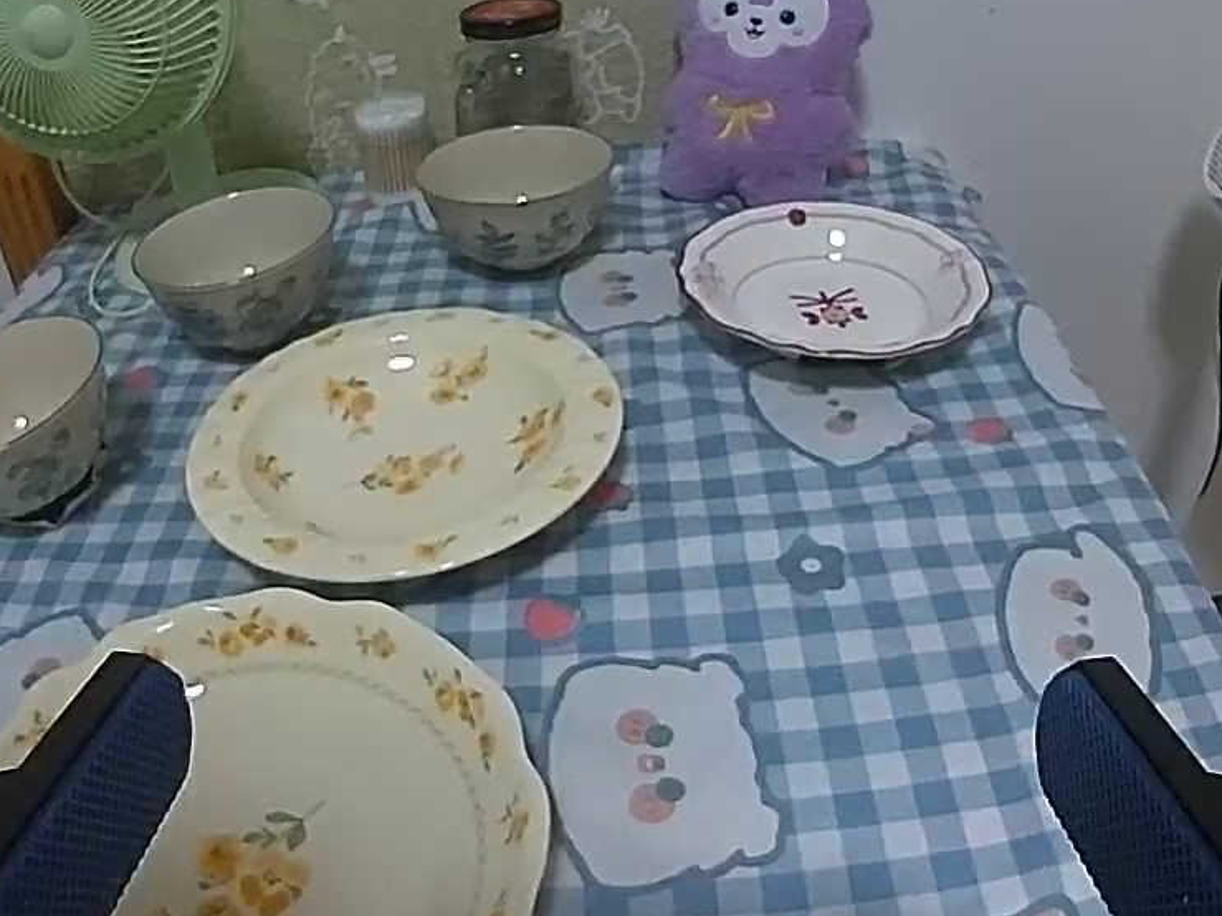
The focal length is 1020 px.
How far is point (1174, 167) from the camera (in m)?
0.81
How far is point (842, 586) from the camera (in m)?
0.41
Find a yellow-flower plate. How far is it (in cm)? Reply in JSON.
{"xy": [331, 898], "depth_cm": 29.7}
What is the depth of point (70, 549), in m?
0.45
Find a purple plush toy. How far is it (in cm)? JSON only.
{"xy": [763, 121], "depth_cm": 66.8}
